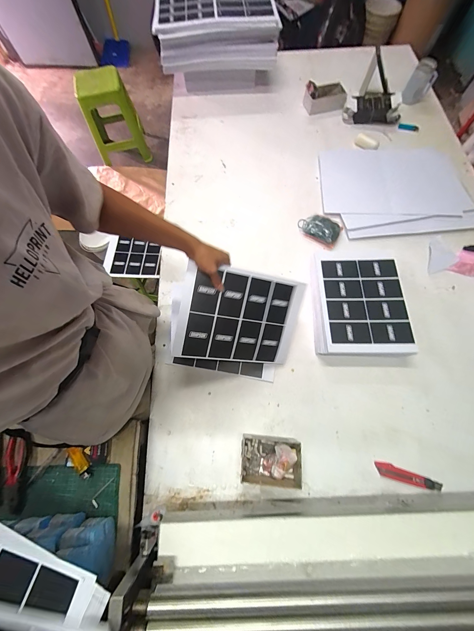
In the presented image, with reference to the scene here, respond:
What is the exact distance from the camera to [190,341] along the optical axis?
612 millimetres

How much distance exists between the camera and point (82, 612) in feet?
1.16

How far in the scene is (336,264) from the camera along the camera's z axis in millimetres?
785

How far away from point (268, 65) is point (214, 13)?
276 mm

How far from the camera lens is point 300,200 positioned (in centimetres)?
94.5

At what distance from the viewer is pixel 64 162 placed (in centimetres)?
27.4

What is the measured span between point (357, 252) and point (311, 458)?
2.036 feet

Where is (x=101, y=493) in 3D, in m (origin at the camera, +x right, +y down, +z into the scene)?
(-0.303, 0.397, 0.556)

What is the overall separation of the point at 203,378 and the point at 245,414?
15.6cm

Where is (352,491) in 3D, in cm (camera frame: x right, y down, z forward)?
(28.6, 43.8, 63.5)

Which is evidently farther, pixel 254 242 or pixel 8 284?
pixel 254 242

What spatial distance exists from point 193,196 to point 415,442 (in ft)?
3.47

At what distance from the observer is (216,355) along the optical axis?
2.118 feet

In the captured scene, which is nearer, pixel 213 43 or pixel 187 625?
pixel 187 625

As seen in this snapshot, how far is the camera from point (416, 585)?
0.41 m

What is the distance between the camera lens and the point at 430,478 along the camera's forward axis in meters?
0.64

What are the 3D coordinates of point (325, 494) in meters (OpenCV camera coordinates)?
(0.217, 0.443, 0.631)

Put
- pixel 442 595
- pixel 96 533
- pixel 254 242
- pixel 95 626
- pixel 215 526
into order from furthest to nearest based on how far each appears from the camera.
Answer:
1. pixel 254 242
2. pixel 215 526
3. pixel 96 533
4. pixel 442 595
5. pixel 95 626

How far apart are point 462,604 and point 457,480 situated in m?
0.32

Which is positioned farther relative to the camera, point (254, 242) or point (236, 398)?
point (254, 242)

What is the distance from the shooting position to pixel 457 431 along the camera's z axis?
0.69 metres

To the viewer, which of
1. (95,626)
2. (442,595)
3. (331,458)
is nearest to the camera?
(95,626)

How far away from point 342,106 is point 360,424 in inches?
49.76
